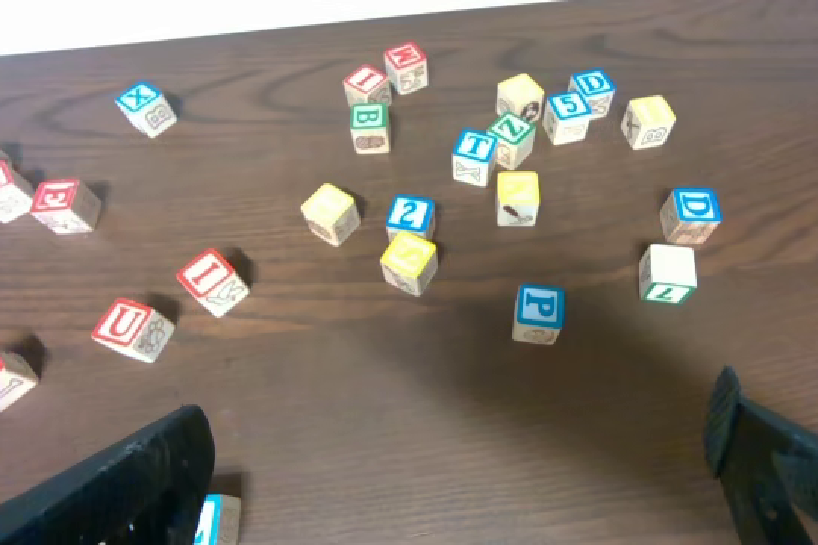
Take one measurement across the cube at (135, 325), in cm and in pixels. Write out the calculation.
Physical size ≈ 3.2 cm
Opposite edges: (122, 352), (145, 306)
Apparent size = √((145 - 122)² + (352 - 306)²) = 51 px
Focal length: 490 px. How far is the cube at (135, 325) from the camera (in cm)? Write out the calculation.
Distance = focal length × physical size / apparent size = 490 × 3.2 / 51 = 30.7 cm
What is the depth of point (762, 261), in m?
0.370
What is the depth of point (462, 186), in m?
0.408
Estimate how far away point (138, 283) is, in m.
0.367
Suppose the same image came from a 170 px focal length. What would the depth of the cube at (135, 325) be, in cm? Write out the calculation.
Distance = focal length × physical size / apparent size = 170 × 3.2 / 51 = 10.7 cm
